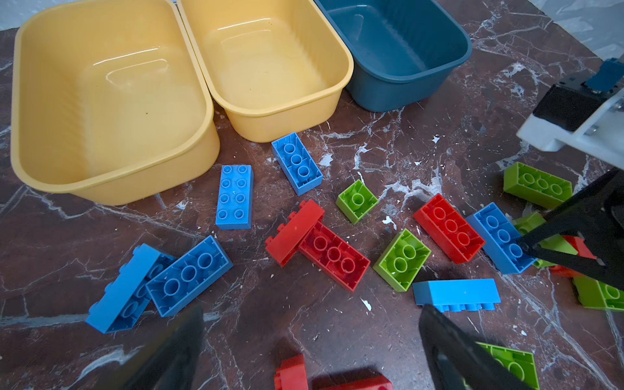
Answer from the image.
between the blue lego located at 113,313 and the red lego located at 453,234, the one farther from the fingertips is the red lego.
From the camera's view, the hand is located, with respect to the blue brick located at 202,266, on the right.
